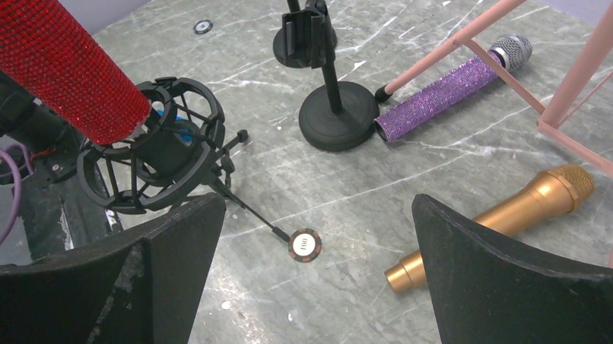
forward fingertip travel left to the purple microphone at (x=466, y=78): 27.7 cm.
sideways alignment to the glittery red microphone at (x=55, y=59): 11.4 cm to the left.
tool tip to the gold microphone at (x=560, y=187): 30.0 cm.
fingertip-to-round chip at (x=305, y=243) distance: 25.5 cm.
the glittery red microphone at (x=55, y=59) along-axis offset from the jaw tips: 4.4 cm.
